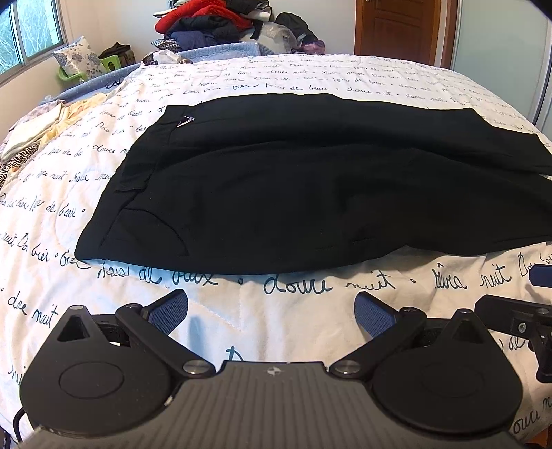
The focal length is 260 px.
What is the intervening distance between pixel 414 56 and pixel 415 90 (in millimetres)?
2313

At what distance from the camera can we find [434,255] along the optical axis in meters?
0.169

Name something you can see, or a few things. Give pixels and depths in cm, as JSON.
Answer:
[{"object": "white bedspread", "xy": [293, 76], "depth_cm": 47.5}, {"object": "wooden door", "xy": [396, 27], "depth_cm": 163.1}]

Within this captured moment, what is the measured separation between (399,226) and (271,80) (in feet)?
1.378

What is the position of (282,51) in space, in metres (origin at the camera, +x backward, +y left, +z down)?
(-1.614, -0.076, -1.379)

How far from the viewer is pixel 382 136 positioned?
0.259 metres

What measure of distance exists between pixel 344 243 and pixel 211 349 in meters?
0.112

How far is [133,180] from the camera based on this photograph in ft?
0.844

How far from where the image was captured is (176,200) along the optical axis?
229mm

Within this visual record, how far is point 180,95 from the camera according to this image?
43.9 centimetres

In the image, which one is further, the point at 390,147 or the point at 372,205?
the point at 390,147

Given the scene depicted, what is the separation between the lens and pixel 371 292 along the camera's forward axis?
0.157 m

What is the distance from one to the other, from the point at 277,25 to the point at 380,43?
1.032 metres

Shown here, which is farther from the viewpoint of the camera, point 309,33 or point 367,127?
point 309,33

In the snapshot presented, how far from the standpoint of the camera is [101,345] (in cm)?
6.0

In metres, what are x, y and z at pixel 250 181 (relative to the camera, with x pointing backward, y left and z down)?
(-0.239, 0.021, -0.048)

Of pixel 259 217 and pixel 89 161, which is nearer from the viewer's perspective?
pixel 259 217

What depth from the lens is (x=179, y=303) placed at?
12.5 centimetres
